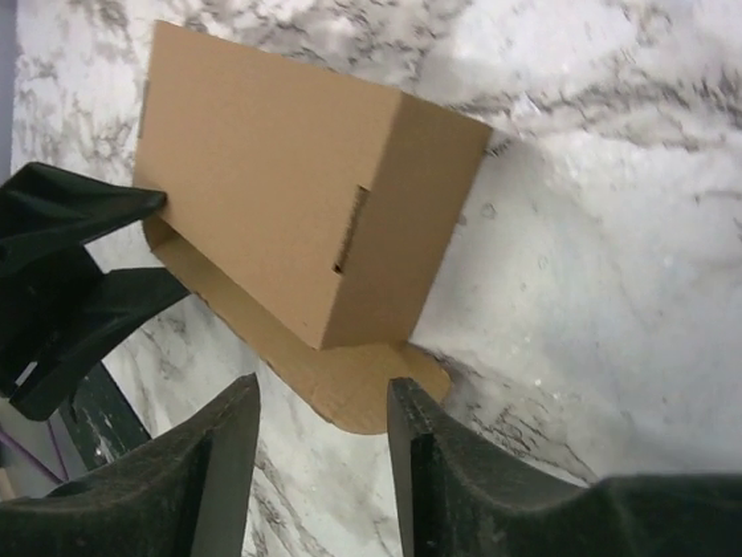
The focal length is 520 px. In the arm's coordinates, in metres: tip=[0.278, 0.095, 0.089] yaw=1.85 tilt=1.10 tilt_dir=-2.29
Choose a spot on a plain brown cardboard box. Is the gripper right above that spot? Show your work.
Plain brown cardboard box: at (319, 182)
Where the gripper would land: (472, 361)
Error right in the image ≈ -0.026 m
Error up in the image ≈ 0.066 m
Image right, in the arm's axes = (cos(yaw), sin(yaw)) = (cos(1.85), sin(1.85)) = (-0.276, 0.961)
Image up, in the arm's axes = (-sin(yaw), cos(yaw)) = (-0.961, -0.276)
Move = error right · image right + error up · image up = -0.026 · (-0.276, 0.961) + 0.066 · (-0.961, -0.276) = (-0.056, -0.043) m
Target = tip + move = (0.278, 0.095) + (-0.056, -0.043) = (0.222, 0.052) m
Distance to move = √((-0.056)² + (-0.043)²) = 0.071 m
Lined up (within 0.02 m)? 0.071 ≥ 0.02, so no
